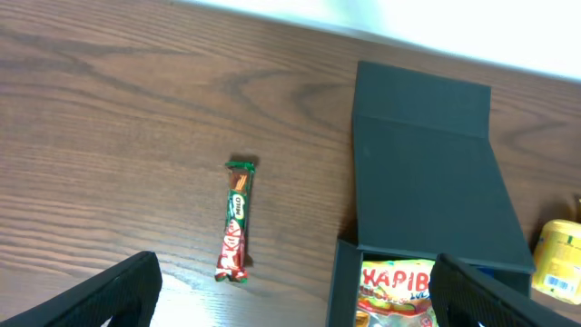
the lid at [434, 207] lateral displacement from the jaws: 163 mm to the right.
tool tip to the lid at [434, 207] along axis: 210 mm.
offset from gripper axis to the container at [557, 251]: 332 mm to the right, then 186 mm down.
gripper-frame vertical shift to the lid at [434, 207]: 121 mm down.
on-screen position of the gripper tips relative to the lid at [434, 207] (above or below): Below.
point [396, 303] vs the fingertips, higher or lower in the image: Lower.
